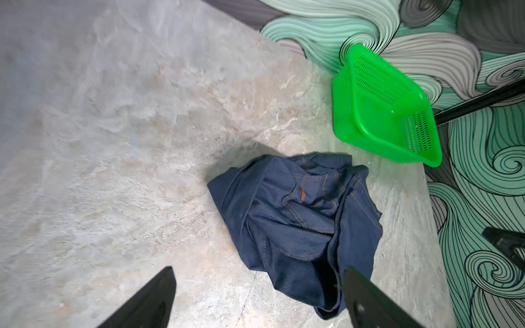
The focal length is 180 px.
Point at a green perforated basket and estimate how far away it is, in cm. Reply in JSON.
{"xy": [383, 116], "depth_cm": 63.5}
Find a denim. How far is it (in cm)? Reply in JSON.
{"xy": [301, 215], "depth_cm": 33.9}
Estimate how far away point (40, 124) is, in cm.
25.1
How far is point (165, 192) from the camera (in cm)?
29.6
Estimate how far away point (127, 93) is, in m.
0.308
